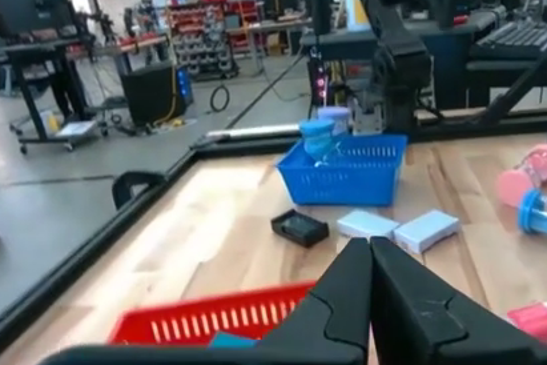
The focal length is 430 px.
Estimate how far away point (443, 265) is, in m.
0.402
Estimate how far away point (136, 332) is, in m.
0.295
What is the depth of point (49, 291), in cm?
42.0
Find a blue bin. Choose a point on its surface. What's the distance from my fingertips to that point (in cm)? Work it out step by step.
Where the fingertips would meet: at (370, 253), depth ≈ 11.0 cm
Blue bin: at (354, 180), depth ≈ 51.7 cm
Ahead = object depth − fingertip depth = 51.7 − 11.0 = 40.7 cm
Right of the fingertips ≈ 1.9 cm
Down from the fingertips ≈ -1.7 cm
Straight-line distance = √(ahead² + right² + down²) = √(40.7² + 1.9² + (-1.7)²) = 40.8 cm
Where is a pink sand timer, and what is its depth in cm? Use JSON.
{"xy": [541, 167], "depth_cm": 52.2}
